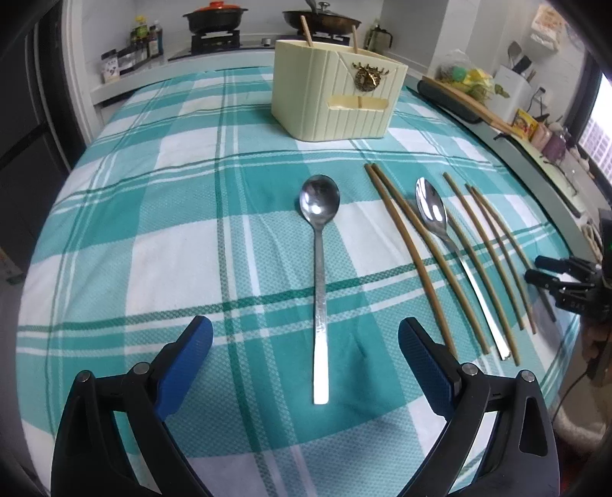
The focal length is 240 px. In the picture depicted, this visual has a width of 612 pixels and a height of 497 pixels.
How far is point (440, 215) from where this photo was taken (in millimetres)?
207

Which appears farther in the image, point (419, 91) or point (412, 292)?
point (419, 91)

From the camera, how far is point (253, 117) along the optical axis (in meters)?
0.30

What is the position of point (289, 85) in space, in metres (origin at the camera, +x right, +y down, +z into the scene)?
(-0.018, -0.205, 0.234)

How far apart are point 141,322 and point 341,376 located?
136mm

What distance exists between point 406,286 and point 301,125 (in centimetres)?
21.8

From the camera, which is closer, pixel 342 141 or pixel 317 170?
pixel 317 170

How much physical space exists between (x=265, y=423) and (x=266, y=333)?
0.186 feet

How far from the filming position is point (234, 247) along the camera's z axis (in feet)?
0.56

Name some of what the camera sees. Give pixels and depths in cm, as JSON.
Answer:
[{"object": "long spoon", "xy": [440, 226], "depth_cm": 20.6}, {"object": "short spoon", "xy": [319, 268], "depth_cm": 17.1}, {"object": "cream utensil holder", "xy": [337, 99], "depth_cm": 23.4}]

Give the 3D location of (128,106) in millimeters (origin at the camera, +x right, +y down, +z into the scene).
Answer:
(-407, -340, 350)

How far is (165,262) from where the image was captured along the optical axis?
0.16m

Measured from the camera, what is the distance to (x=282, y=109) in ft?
0.91

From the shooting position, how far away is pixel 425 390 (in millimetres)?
77

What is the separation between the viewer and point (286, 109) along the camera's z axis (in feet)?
0.87

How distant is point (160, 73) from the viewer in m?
0.42

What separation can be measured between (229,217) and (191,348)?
12.3 centimetres

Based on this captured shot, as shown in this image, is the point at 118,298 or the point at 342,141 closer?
the point at 118,298
